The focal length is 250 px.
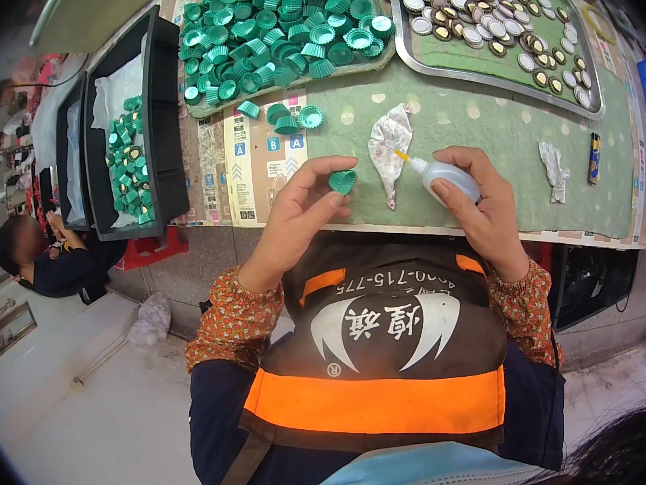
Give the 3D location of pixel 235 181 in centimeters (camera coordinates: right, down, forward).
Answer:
(-13.8, -9.6, 36.8)

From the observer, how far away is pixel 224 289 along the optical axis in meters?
0.30

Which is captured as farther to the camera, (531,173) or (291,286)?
(291,286)

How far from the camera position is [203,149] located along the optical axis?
0.37m

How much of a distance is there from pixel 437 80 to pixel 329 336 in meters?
0.34

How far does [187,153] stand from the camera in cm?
38.2

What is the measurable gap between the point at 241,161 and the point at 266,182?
0.185 feet

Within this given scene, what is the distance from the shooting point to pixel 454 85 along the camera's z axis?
0.24 m

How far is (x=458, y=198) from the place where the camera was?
21.1 centimetres

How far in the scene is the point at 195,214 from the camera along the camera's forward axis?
0.42m

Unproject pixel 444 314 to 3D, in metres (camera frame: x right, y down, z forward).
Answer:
(0.121, 0.071, 0.220)

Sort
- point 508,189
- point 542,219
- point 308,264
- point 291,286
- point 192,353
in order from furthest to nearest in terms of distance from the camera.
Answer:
1. point 291,286
2. point 308,264
3. point 192,353
4. point 542,219
5. point 508,189

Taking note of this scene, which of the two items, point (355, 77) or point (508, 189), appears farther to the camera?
point (355, 77)

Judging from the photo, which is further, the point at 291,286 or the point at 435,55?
the point at 291,286

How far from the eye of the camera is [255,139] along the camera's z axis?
339 millimetres

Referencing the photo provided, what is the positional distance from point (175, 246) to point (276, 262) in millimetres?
1432

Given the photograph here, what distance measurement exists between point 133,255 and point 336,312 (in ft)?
4.17

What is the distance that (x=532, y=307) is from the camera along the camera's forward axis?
0.21 m

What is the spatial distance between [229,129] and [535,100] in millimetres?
460

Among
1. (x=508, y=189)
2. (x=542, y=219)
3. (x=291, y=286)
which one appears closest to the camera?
(x=508, y=189)

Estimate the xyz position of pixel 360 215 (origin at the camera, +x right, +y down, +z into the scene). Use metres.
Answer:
(0.051, -0.036, 0.332)

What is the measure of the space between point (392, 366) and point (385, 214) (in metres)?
0.19

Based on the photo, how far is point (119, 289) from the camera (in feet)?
6.52
